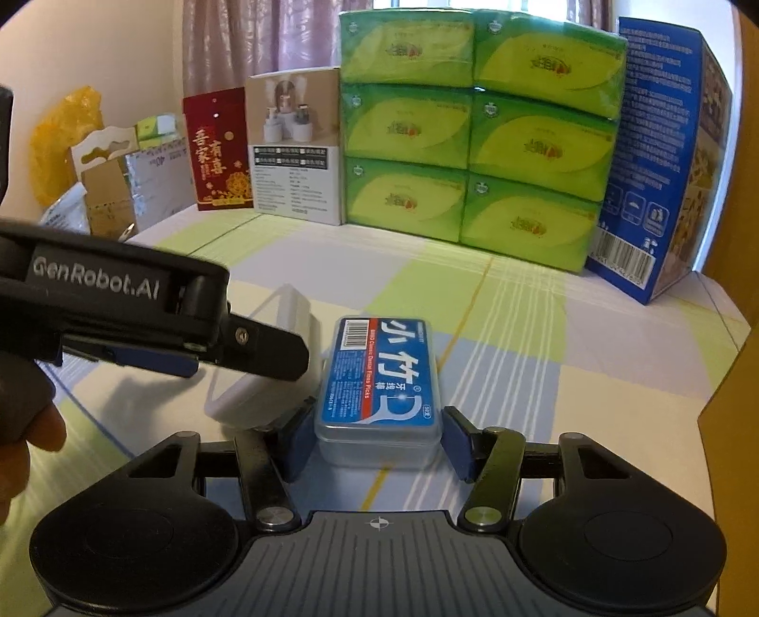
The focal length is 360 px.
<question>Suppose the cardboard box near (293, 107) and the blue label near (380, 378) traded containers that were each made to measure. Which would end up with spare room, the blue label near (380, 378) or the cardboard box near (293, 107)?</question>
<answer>the blue label</answer>
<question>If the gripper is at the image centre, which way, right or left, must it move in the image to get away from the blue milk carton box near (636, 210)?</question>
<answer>left</answer>
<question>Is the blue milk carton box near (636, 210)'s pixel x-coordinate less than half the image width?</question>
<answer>no</answer>
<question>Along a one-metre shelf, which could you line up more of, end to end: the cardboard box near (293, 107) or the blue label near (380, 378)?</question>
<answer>the blue label</answer>
